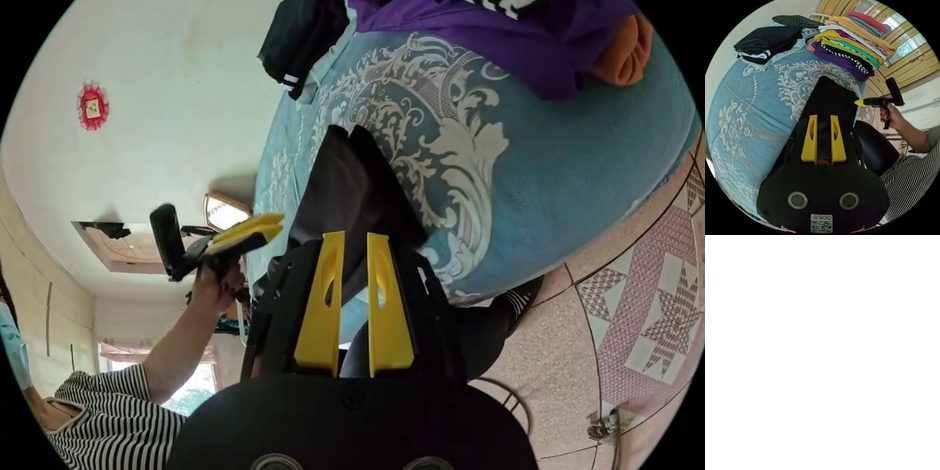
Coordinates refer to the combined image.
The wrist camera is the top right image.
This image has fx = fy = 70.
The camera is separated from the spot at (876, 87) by 1447 millimeters.
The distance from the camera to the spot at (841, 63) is 401 millimeters.
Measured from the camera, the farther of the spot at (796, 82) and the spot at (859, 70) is the spot at (859, 70).
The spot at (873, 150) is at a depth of 327 millimeters.
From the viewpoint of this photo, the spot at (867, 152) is 342 millimeters away.
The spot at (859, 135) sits 369 millimeters from the camera.
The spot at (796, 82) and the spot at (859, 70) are 421 millimeters apart.
